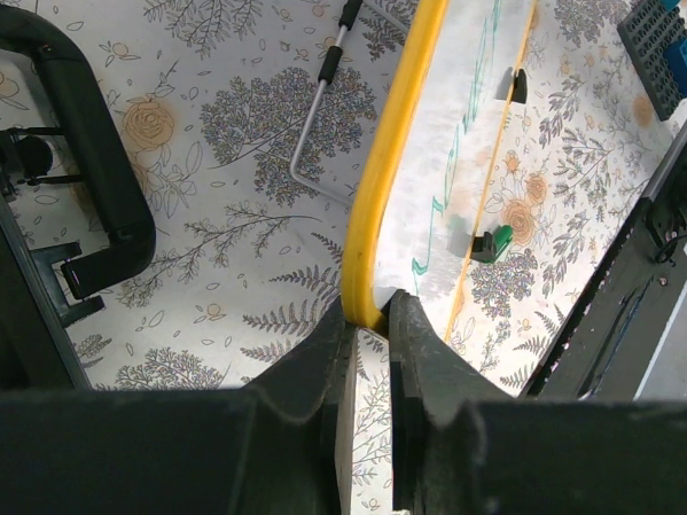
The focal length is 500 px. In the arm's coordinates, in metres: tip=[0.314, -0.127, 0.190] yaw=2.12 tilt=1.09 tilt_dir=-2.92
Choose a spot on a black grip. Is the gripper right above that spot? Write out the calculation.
Black grip: at (330, 64)
Where the gripper would land: (225, 306)
Offset right in the picture ≈ 0.063 m
Offset up in the picture ≈ 0.169 m
Picture right, in the arm's axes = (cos(yaw), sin(yaw)) = (cos(2.12), sin(2.12)) = (-0.522, 0.853)
Picture up, in the arm's axes = (-sin(yaw), cos(yaw)) = (-0.853, -0.522)
Move = offset right × picture right + offset up × picture up = 0.063 × (-0.522, 0.853) + 0.169 × (-0.853, -0.522) = (-0.177, -0.034) m
New position = tip + move = (0.314, -0.127) + (-0.177, -0.034) = (0.137, -0.161) m
Length of the move = √((-0.177)² + (-0.034)²) = 0.180 m
Lined up (within 0.02 m)? 0.180 ≥ 0.02, so no
